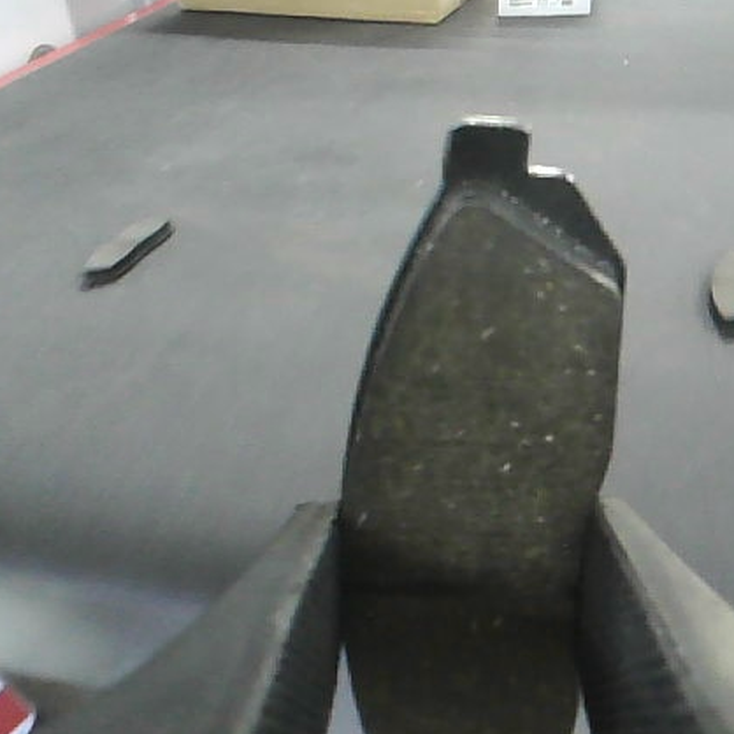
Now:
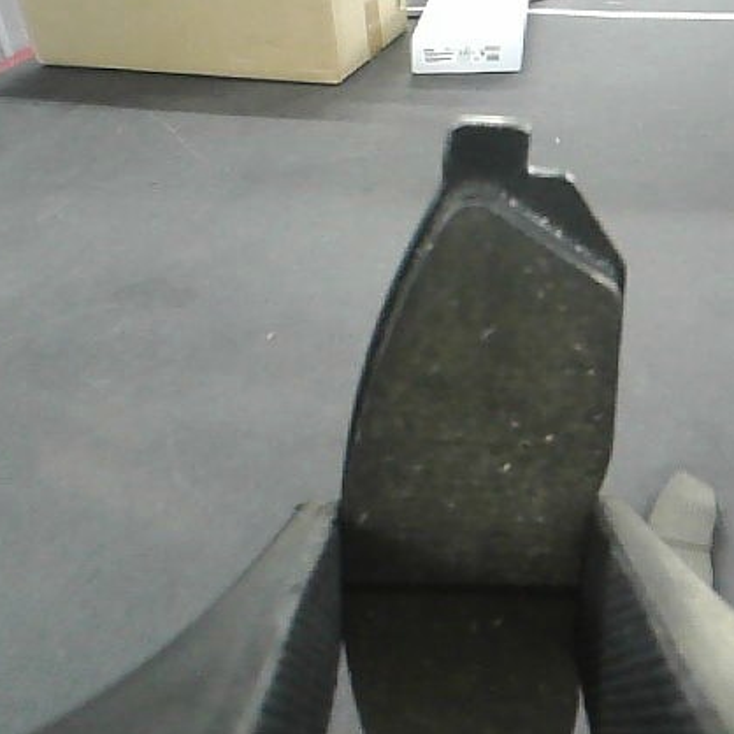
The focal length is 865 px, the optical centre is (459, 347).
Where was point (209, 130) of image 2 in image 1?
[337, 56]
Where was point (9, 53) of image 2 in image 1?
[148, 2]
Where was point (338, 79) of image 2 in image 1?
[436, 20]
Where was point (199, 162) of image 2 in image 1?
[335, 77]
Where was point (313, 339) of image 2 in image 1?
hidden
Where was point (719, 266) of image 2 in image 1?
out of view
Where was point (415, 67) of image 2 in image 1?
[500, 11]
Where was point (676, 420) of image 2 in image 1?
[728, 227]
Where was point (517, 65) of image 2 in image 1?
[586, 10]
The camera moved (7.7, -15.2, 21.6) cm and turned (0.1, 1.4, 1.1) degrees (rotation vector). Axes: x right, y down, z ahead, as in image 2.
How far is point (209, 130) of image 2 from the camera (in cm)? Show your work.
Same point in image 1: (337, 56)
Lens distortion: small
With the camera's turn undone = (337, 56) rotated by (-0.1, -1.4, -1.1) degrees = (310, 59)
Parallax in x = 310 - 209 = 101 px
Pixels from centre = 310 - 459 = -149 px
Depth = (focal length · move right - pixels from centre · move ahead) / parallax = (865 · 7.7 - (-149) · 21.6) / 101 = (6660.5 - (-3218.4)) / 101 = 9878.9 / 101 = 97.8 cm
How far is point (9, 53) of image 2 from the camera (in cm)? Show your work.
Same point in image 1: (148, 2)
Lens distortion: small
With the camera's turn undone = (148, 2) rotated by (-0.1, -1.4, -1.1) degrees = (118, 7)
Parallax in x = 118 - 9 = 109 px
Pixels from centre = 118 - 459 = -341 px
Depth = (focal length · move right - pixels from centre · move ahead) / parallax = (865 · 7.7 - (-341) · 21.6) / 109 = (6660.5 - (-7365.6)) / 109 = 14026.1 / 109 = 128.7 cm
